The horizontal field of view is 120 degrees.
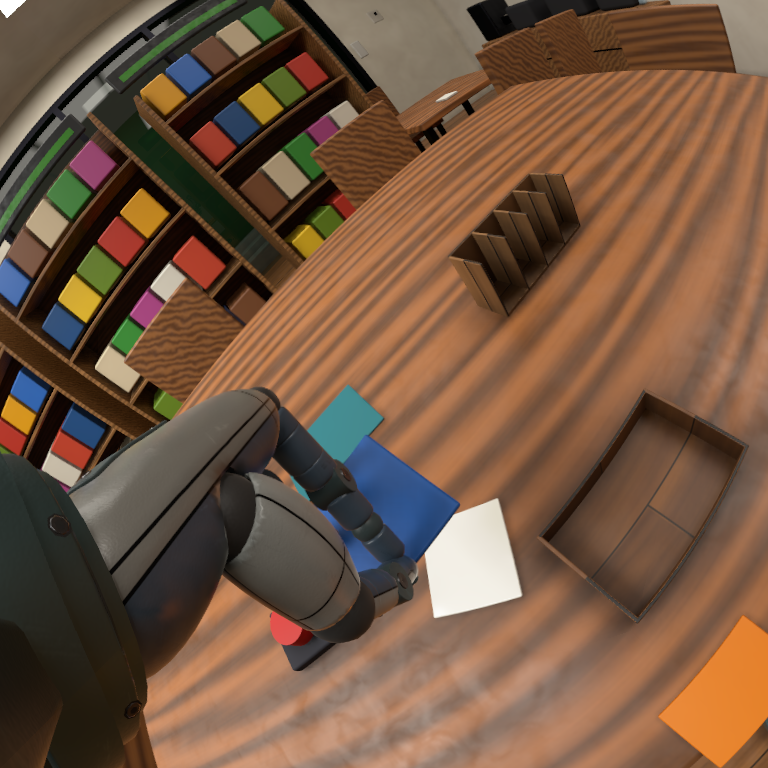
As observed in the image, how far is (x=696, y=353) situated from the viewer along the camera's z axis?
0.22 meters

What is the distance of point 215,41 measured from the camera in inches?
52.41

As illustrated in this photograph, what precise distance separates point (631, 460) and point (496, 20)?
10.600 ft

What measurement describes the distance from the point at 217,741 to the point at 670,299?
0.66m

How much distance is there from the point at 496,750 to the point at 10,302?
2.80m

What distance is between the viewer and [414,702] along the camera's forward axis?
19.9cm

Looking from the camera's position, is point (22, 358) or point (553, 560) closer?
point (553, 560)

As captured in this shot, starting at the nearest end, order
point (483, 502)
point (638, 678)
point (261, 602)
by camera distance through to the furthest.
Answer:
point (261, 602)
point (638, 678)
point (483, 502)

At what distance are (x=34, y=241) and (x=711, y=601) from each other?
270.0 cm

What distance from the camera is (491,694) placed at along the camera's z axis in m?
0.18

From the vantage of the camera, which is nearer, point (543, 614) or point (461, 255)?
point (543, 614)

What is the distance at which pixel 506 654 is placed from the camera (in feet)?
0.63

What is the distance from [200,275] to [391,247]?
183.1 cm

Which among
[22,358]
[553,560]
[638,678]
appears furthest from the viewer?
[22,358]

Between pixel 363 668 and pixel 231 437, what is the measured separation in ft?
0.88

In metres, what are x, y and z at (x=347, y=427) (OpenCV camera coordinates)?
(-0.041, 0.049, 0.409)

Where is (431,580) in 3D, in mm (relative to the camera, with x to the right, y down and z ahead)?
(37, 152, 254)

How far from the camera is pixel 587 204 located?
1.255 ft

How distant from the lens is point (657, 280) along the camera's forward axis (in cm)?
27.2

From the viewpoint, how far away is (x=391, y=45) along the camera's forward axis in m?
2.81

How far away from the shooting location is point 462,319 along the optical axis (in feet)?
1.32

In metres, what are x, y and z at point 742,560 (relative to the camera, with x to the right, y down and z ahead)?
(0.224, 0.110, 0.129)

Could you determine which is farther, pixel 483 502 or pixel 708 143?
pixel 708 143
